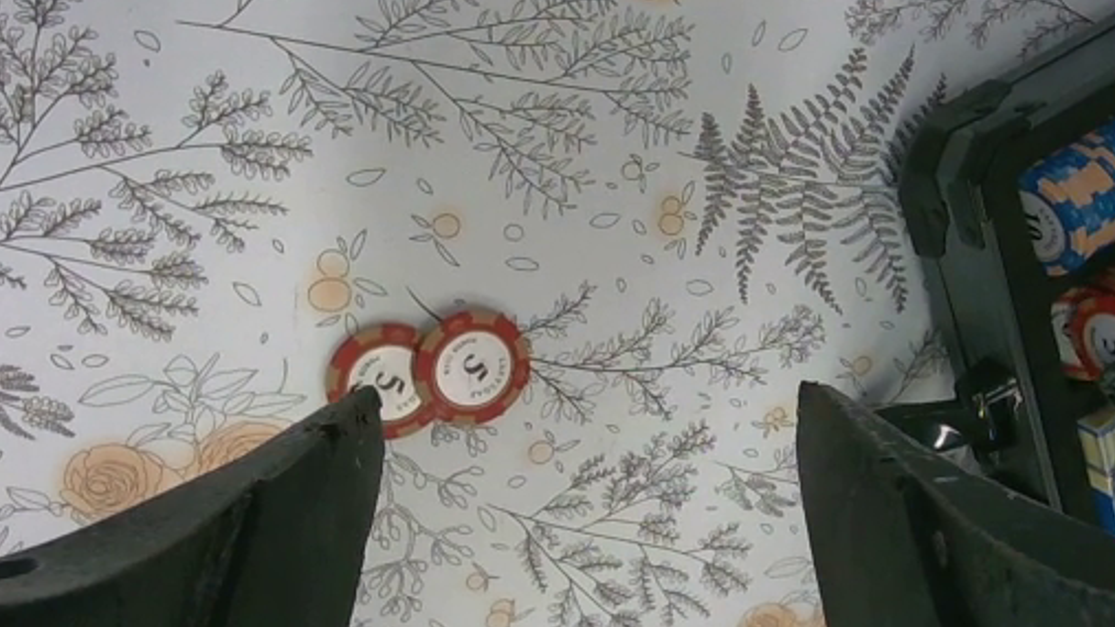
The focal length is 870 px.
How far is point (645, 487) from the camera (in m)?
0.329
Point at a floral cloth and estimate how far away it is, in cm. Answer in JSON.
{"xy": [280, 60], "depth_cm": 24.8}
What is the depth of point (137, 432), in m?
0.262
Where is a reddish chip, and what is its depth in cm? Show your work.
Pixel: (476, 357)
Endpoints: (414, 367), (528, 367)
Span in the image = 528 - 414 = 114 px
Actual span ≈ 3.9 cm
Depth = focal length · actual span / span in the image = 870 · 3.9 / 114 = 29.8 cm
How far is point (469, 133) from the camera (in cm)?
27.1
